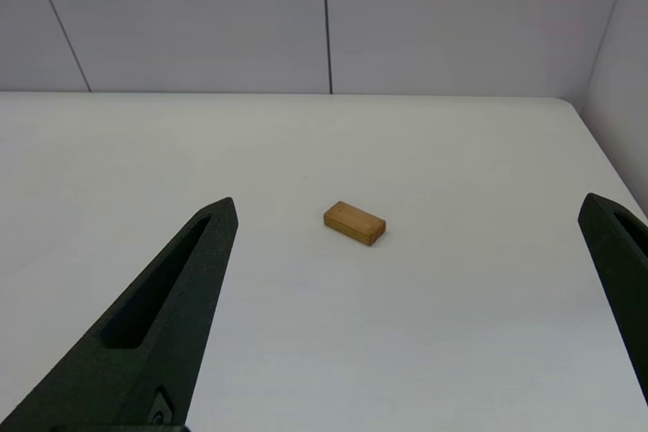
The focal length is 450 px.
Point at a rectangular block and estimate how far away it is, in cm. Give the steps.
Location: (354, 222)
Edge pixels: (327, 210), (381, 236)
Size in the image = √((381 - 327)² + (236 - 210)²) = 60 px
Real size ≈ 6.3 cm
Depth = focal length × real size / size in the image = 450 × 6.3 / 60 = 47.2 cm
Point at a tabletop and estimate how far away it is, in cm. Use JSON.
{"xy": [62, 185], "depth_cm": 53.1}
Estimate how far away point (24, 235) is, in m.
0.460
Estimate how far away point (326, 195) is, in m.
0.507
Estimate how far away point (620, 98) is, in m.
0.587
